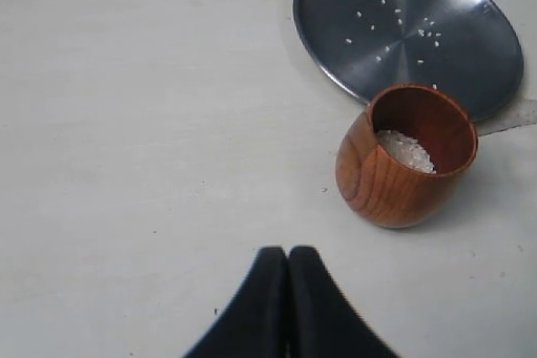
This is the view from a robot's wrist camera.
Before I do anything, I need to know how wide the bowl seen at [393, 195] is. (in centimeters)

That'd be about 7.0 cm.

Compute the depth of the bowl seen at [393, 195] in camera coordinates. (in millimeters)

The camera is 300 mm from the bowl seen at [393, 195].

